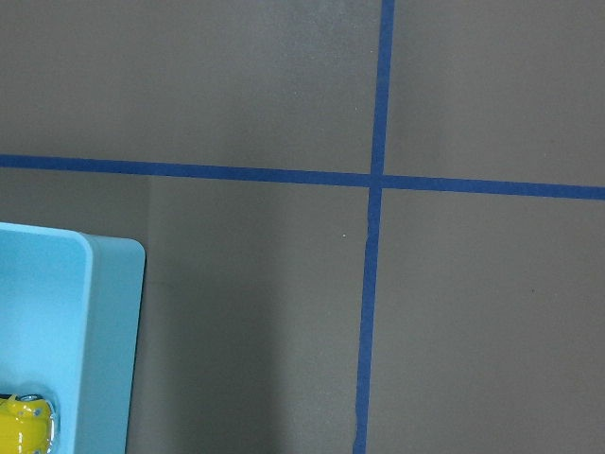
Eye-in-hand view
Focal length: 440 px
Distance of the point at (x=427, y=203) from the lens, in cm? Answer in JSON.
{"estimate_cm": 34.3}
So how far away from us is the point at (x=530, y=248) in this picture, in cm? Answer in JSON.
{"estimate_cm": 34.1}
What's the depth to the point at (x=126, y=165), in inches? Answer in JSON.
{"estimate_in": 13.8}
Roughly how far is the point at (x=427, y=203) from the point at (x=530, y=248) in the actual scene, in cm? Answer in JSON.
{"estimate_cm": 8.7}
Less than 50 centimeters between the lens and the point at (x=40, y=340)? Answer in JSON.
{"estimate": true}
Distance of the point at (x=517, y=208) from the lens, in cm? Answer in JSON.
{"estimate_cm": 34.1}
